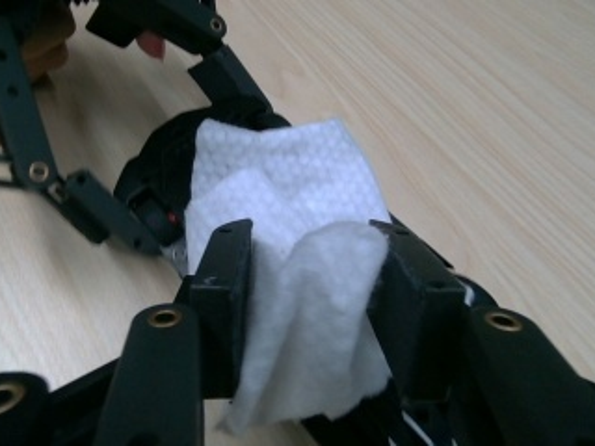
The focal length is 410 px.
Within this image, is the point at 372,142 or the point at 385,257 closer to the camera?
the point at 385,257

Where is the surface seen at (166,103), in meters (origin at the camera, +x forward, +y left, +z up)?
(0.199, 0.066, 0.060)

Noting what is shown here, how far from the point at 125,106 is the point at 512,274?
196mm

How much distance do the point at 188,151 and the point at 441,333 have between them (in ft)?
0.37

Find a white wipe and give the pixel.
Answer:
[294,251]

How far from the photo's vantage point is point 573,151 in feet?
0.78

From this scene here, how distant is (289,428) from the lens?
0.12 metres

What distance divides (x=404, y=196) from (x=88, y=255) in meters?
0.14

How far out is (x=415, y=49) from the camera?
26.2 cm

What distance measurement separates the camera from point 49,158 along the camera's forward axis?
0.12 metres

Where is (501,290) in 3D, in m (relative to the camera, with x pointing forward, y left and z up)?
(0.179, -0.087, -0.029)

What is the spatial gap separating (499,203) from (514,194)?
0.01 m

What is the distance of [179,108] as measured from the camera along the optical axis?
0.20 meters

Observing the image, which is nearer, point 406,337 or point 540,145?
point 406,337

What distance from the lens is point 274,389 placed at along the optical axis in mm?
84

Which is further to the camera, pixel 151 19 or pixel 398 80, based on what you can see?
pixel 398 80

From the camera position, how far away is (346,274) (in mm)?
80

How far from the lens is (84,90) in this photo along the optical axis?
19.3 centimetres
